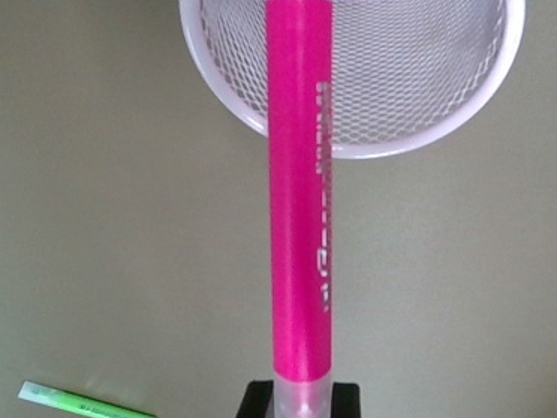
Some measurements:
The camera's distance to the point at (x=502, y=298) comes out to 38.4 centimeters.
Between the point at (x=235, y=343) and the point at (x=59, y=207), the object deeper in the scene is the point at (x=235, y=343).
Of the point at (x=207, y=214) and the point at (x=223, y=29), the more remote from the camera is the point at (x=207, y=214).
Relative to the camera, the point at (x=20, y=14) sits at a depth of 26.6 centimeters.
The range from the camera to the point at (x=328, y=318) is 14.2 centimeters.
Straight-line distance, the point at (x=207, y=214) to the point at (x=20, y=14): 14.5 centimeters.
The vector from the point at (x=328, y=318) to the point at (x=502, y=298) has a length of 28.3 centimeters.
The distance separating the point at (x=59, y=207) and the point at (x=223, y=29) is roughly 22.1 centimeters.
